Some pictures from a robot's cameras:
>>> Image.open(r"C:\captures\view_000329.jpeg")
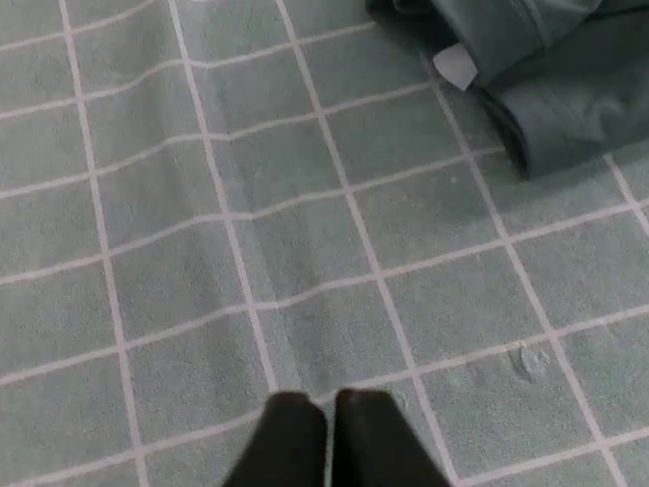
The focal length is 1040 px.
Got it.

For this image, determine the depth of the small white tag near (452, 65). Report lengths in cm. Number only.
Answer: 38.5
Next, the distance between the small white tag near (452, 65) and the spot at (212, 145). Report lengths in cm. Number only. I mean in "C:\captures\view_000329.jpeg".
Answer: 9.7
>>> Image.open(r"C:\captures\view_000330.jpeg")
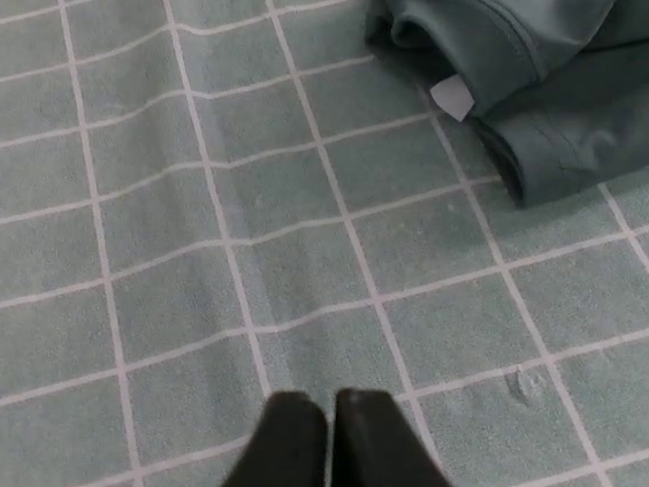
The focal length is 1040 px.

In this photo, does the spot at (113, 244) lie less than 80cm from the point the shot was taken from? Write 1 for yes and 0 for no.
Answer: 1
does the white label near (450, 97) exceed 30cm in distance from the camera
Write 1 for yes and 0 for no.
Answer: 1
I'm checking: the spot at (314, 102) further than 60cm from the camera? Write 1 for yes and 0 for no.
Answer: 0
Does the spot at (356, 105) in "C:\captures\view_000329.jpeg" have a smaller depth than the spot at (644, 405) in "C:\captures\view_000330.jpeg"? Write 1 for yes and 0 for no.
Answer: 0
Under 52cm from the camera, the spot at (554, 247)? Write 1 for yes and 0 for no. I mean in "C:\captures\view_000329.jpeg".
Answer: 1
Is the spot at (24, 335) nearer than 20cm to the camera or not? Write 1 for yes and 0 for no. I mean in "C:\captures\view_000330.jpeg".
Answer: 0
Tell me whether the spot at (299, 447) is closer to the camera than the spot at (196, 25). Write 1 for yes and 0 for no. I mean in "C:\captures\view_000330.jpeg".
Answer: 1
